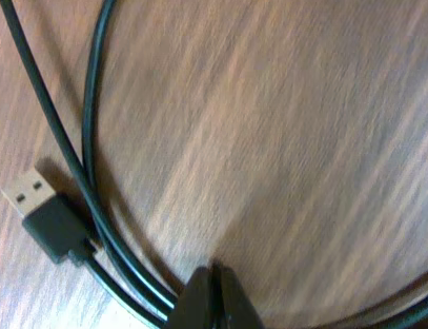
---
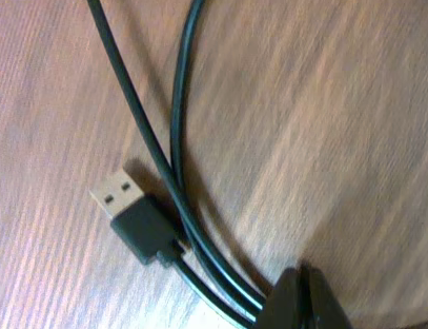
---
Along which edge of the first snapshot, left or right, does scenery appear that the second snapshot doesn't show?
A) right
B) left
A)
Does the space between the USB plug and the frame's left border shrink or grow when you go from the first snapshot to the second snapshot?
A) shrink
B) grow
B)
